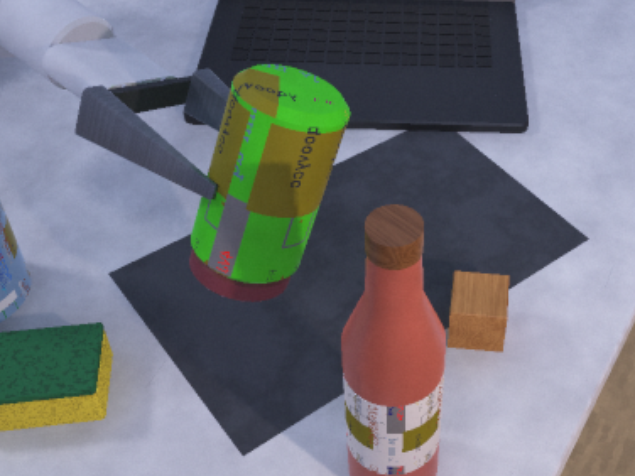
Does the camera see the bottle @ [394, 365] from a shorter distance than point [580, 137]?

Yes

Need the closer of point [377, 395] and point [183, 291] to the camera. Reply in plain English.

That's point [377, 395].

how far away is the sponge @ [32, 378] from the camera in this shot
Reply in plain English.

Somewhere near 25.8 in.

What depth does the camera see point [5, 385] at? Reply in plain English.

Depth: 25.7 in.

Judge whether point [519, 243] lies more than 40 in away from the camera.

No

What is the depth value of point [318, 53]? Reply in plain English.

Point [318, 53] sits about 37.1 in away.

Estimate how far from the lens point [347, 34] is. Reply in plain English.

Estimated at 38.0 in.

